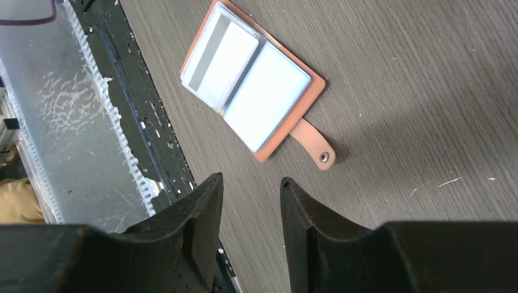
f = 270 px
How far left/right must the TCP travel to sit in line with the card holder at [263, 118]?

1.1 centimeters right, more or less.

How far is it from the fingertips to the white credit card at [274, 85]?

I'd put it at 13.5 centimeters.

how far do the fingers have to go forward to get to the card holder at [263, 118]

Looks like 11.3 centimeters.

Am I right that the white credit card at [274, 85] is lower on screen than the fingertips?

No.

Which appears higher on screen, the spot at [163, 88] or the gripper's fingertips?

In the picture, the spot at [163, 88] appears higher than the gripper's fingertips.

